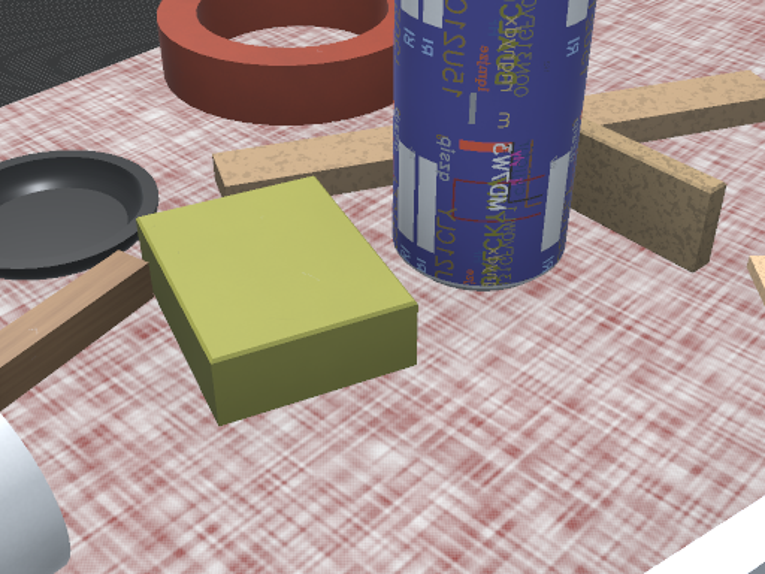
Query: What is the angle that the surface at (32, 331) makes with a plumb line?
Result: 90°
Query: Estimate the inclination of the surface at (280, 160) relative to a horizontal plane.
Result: 0°
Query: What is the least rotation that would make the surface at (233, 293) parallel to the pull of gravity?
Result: 90°
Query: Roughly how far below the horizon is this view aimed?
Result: 37°
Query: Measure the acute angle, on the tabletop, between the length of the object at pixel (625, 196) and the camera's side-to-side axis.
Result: 49°
